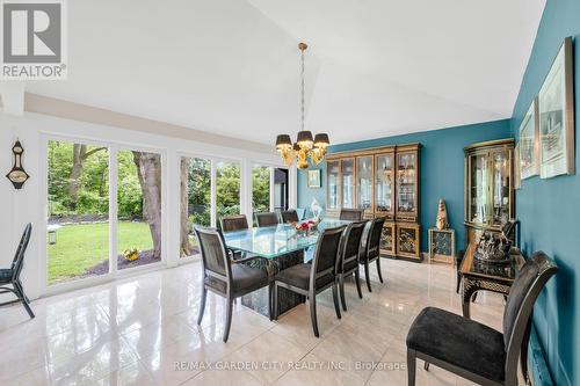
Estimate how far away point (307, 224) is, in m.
3.196
